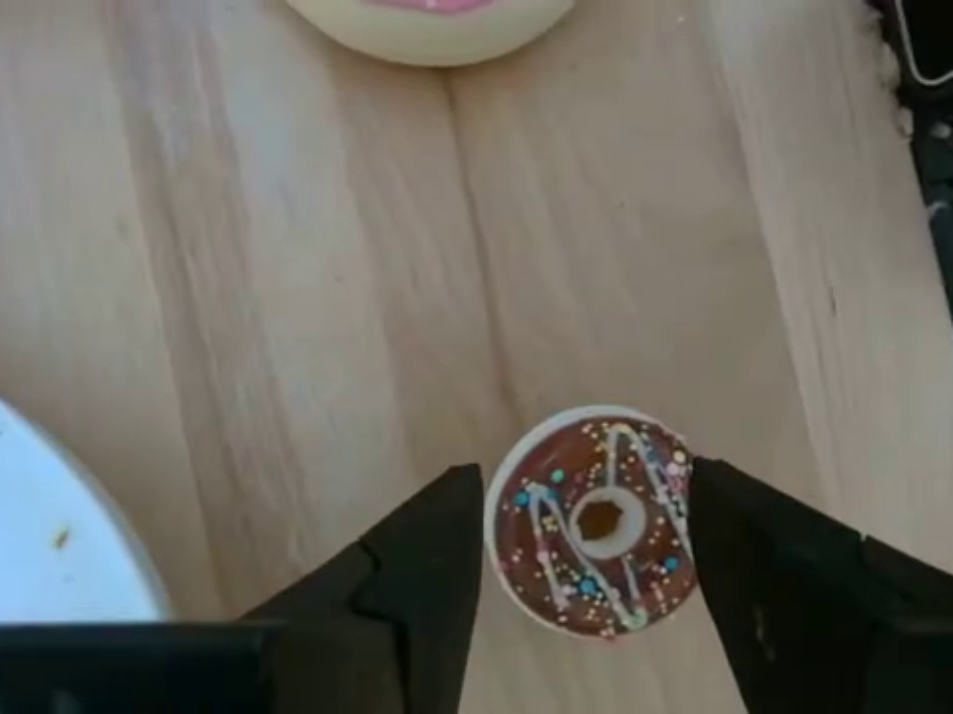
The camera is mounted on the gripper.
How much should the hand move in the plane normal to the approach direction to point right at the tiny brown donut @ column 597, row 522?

right 0.6 centimetres / down 2.2 centimetres

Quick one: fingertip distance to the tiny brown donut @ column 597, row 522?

about 3.0 centimetres

